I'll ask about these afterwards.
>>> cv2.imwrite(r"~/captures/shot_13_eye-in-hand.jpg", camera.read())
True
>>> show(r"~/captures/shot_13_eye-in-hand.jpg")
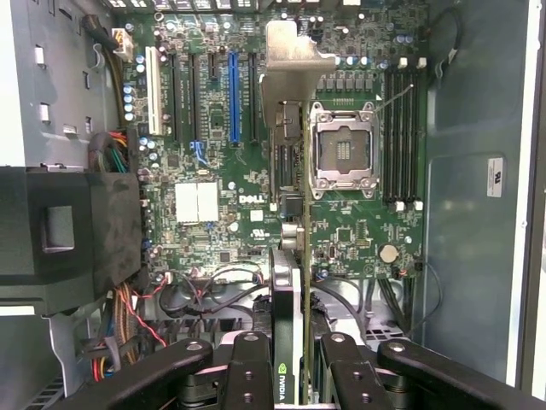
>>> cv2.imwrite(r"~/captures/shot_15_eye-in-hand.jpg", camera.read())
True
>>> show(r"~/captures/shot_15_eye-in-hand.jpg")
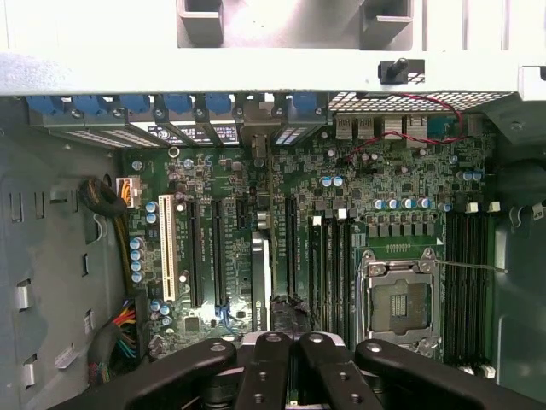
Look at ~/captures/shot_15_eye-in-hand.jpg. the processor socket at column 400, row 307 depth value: 0.30 m.
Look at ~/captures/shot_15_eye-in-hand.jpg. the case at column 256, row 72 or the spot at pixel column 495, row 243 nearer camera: The case at column 256, row 72.
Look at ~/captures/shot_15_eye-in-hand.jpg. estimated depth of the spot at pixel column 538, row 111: 0.21 m.
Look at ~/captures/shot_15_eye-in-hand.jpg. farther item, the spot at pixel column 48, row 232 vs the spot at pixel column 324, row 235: The spot at pixel column 324, row 235.
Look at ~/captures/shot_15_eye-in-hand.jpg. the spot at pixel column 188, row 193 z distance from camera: 0.28 m.
